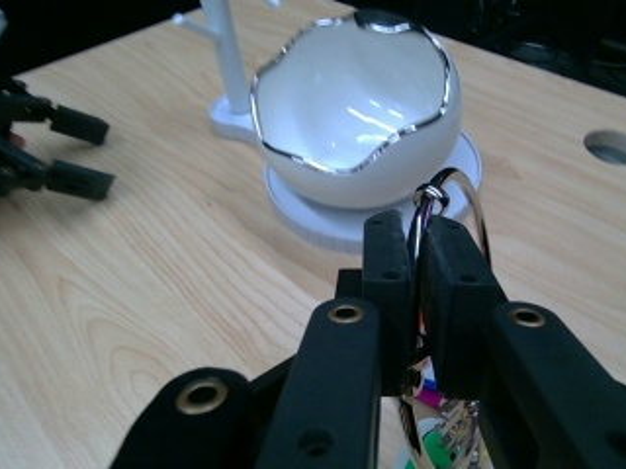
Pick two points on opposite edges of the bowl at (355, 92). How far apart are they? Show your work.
Real size ≈ 12.8 cm
Opposite edges: (284, 181), (435, 38)
Apparent size = √((435 - 284)² + (181 - 38)²) = 208 px
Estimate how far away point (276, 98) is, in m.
0.298
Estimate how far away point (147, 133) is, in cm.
39.0
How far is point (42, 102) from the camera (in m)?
0.340
